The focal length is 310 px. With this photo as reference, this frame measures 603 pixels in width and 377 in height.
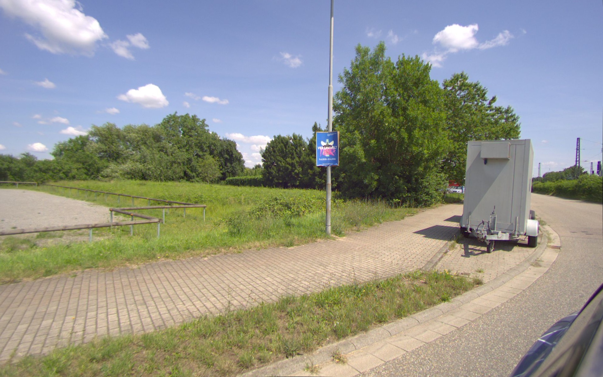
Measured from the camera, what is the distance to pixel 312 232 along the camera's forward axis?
26.4 feet

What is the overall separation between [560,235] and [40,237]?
17586mm

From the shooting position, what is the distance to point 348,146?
56.8ft

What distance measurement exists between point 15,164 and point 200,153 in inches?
1359

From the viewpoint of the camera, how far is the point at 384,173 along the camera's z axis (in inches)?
706

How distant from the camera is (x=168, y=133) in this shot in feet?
253

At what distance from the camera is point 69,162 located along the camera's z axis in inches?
2321

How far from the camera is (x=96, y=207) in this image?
2354cm

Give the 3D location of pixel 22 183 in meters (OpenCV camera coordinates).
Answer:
(-47.15, -0.25, 53.37)

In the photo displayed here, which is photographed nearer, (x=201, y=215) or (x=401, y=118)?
(x=401, y=118)

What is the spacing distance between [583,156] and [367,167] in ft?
216

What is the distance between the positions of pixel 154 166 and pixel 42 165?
19.1m

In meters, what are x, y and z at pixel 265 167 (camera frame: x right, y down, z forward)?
(-6.28, -3.21, 61.69)

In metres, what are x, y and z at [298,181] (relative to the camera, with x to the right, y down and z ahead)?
(0.19, -0.61, 52.12)

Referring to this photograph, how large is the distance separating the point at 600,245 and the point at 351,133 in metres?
11.9

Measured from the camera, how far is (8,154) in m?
52.4

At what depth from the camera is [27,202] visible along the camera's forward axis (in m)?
26.1

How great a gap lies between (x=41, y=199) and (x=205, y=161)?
38678 millimetres

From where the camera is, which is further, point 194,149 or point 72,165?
point 194,149

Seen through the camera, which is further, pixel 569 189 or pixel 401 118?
pixel 569 189

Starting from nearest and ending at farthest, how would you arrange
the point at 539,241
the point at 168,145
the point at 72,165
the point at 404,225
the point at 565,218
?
the point at 539,241 < the point at 404,225 < the point at 565,218 < the point at 72,165 < the point at 168,145

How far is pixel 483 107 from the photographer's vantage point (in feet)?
75.4

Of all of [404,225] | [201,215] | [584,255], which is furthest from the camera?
[201,215]
